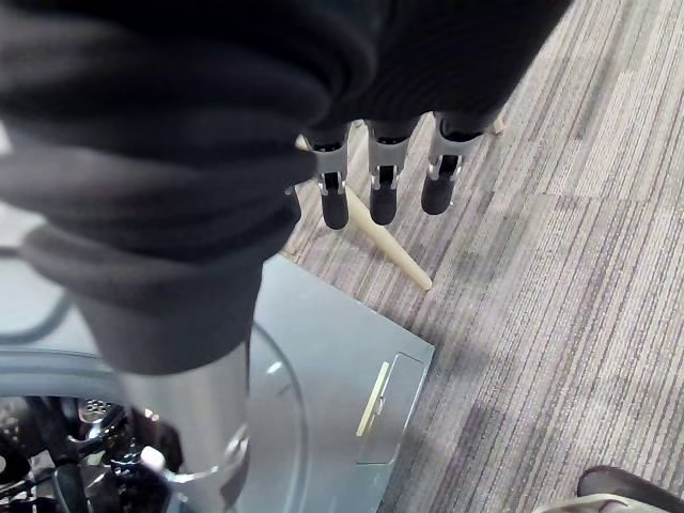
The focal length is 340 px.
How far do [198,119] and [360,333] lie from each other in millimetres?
318

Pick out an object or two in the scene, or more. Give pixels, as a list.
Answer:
- pale wooden leg [395, 251]

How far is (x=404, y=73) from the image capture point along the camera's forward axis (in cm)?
6.2

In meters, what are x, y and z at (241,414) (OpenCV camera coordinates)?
(-0.019, 0.032, 0.076)

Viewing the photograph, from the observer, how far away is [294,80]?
4.6cm

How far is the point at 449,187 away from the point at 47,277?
5.93 inches

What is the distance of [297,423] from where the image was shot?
30.8 centimetres

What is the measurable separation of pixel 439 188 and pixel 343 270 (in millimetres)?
516

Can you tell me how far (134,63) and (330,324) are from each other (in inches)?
11.26

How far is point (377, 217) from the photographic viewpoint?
0.178 m

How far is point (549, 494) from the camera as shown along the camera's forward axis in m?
0.365

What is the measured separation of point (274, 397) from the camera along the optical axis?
283 millimetres

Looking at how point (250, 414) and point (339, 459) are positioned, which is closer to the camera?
point (250, 414)

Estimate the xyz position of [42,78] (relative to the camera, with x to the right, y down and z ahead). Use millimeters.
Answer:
(-31, -21, 37)

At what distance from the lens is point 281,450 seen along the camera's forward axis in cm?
30.1

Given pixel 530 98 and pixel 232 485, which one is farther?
pixel 530 98

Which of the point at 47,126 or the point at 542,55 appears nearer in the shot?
the point at 47,126

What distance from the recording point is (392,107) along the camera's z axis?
73mm
